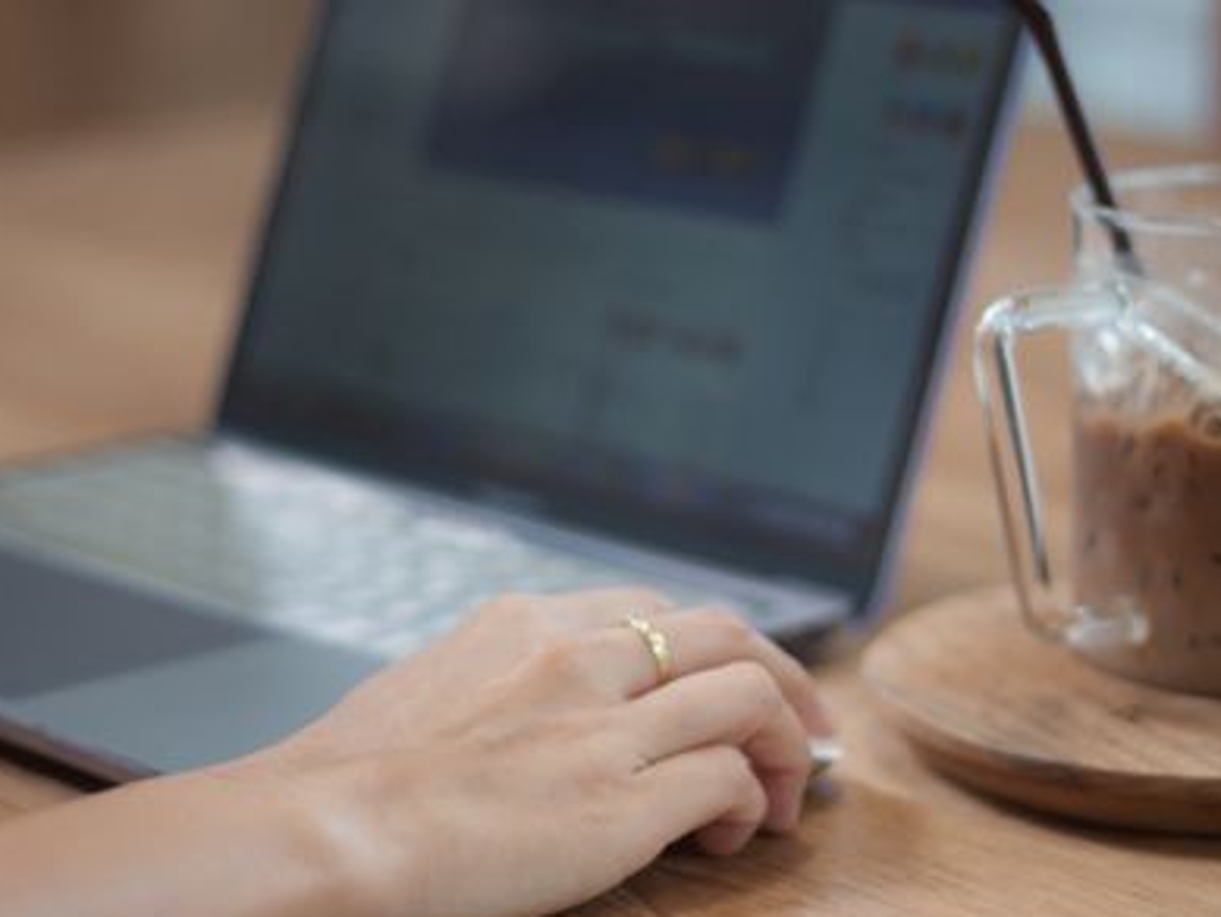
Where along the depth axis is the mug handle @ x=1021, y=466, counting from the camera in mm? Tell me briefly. Around 840 millimeters.
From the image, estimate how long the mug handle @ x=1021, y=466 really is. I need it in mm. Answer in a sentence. I'd put the mug handle @ x=1021, y=466 at 83 millimeters.
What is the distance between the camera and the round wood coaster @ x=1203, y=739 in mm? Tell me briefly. Looks like 811 millimeters.
